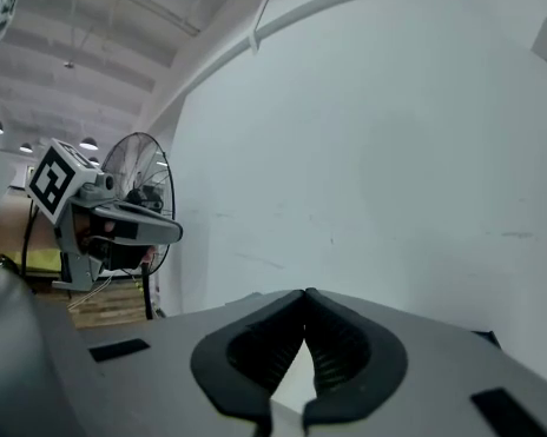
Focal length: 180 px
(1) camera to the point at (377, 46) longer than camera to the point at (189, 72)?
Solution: no
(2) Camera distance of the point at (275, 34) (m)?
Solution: 0.761 m, roughly.
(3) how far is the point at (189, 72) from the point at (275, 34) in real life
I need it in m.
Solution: approx 1.265 m
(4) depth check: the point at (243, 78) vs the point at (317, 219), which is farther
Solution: The point at (243, 78) is further away.
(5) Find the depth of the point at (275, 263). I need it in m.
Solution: 0.656 m, roughly.
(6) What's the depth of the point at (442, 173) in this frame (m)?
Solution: It's about 0.315 m away.
